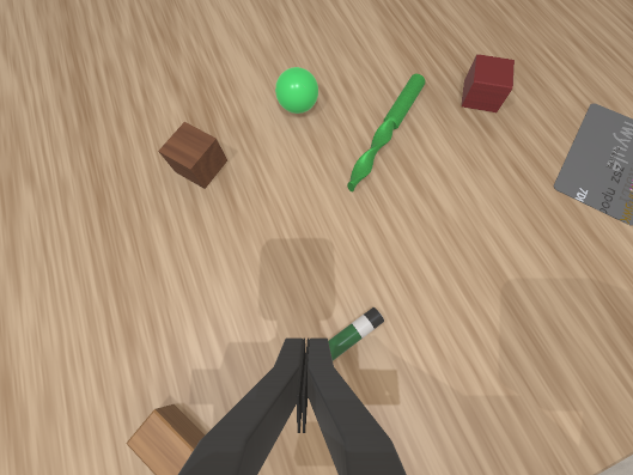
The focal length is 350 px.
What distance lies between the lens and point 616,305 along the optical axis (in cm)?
20.7

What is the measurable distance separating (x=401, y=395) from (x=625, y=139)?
0.241m

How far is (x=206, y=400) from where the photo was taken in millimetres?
199

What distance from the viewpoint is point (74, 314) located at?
21.8 centimetres

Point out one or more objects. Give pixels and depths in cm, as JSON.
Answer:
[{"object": "card", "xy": [610, 163], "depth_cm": 23.8}, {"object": "cube", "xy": [194, 154], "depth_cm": 22.2}, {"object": "block", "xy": [165, 442], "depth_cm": 17.1}, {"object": "battery", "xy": [354, 332], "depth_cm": 19.8}, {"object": "ball", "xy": [297, 90], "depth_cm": 23.6}]

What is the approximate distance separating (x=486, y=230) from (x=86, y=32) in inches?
14.39

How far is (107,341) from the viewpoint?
0.212 m

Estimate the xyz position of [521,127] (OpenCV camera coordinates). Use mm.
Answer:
(152, -82, 251)

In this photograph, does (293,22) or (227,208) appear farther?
(293,22)

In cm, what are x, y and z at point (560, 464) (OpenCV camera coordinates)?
(12.7, 11.8, 18.2)

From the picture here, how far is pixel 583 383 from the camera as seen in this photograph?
19.4 centimetres

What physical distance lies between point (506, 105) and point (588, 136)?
0.060 metres

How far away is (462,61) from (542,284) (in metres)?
0.183

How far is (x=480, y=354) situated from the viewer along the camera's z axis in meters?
0.201

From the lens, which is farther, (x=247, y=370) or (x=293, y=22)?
(x=293, y=22)

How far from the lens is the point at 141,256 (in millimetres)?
229

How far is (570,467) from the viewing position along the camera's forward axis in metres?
0.181
